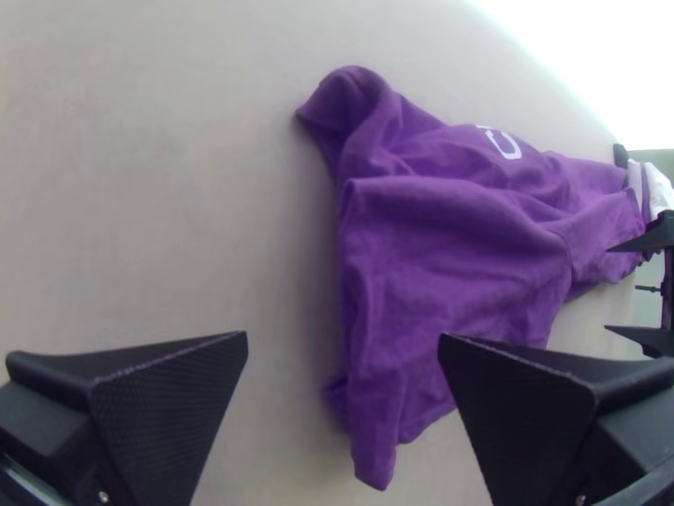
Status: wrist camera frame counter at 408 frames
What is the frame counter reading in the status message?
408 frames
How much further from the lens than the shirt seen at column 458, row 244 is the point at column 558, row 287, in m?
0.049
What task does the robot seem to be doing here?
Probably folding or handling a garment
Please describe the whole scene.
A crumpled purple garment with a bit of white printing lies on a pale, plain surface. Two dark gripper fingers reach in from the bottom of the view. At the right edge, more dark pointed parts that look like another gripper are near the end of the fabric, and the upper right corner is very bright.
